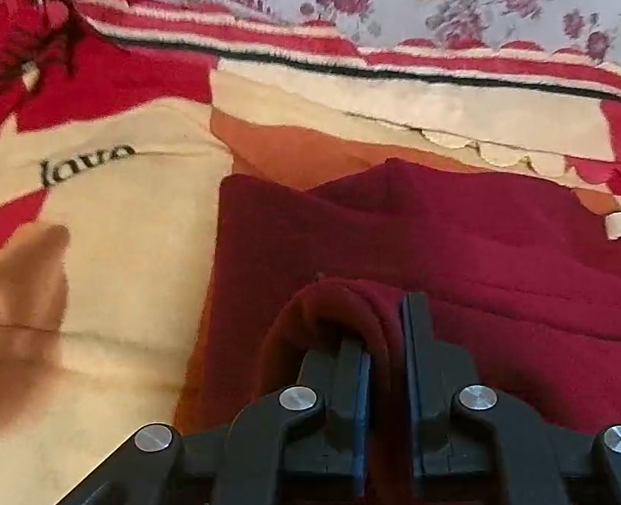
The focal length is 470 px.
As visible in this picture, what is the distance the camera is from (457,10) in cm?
25.0

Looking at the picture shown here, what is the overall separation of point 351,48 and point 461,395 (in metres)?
0.227

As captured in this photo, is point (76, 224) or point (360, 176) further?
point (360, 176)

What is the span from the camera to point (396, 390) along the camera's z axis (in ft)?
0.314

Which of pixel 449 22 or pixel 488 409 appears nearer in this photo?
pixel 488 409

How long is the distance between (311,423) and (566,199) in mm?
218

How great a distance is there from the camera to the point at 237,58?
259mm

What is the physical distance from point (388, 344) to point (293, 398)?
2.5cm

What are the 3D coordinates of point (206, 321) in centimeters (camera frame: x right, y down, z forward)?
(-4.1, 2.7, 17.8)

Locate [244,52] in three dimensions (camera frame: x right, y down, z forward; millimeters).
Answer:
(-43, -118, 260)

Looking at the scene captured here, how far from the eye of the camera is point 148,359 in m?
0.163

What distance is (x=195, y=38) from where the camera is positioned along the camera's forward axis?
257 millimetres

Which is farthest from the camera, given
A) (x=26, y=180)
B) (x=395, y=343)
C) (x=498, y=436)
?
(x=26, y=180)

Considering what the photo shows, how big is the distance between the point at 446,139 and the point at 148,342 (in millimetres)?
202

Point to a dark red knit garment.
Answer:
(541, 277)

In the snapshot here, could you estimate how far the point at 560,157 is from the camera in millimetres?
266

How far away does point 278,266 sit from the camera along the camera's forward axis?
164 millimetres

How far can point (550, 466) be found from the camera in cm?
6.1
